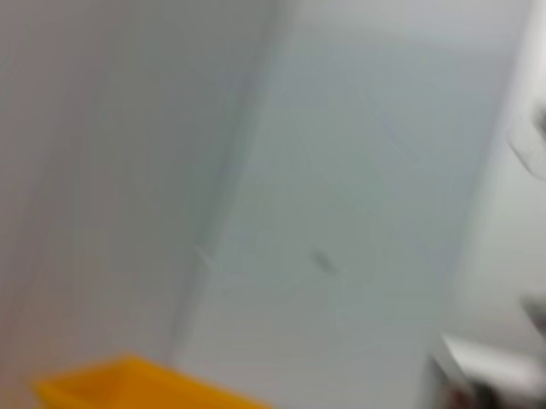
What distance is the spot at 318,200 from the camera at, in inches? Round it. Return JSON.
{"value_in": 34}

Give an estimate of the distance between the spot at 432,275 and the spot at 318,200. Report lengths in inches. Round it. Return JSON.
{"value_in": 8}

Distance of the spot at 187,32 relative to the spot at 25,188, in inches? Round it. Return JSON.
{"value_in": 11}

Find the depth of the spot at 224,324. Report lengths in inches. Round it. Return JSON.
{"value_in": 35}

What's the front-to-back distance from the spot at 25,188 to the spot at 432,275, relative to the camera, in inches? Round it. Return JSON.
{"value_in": 14}

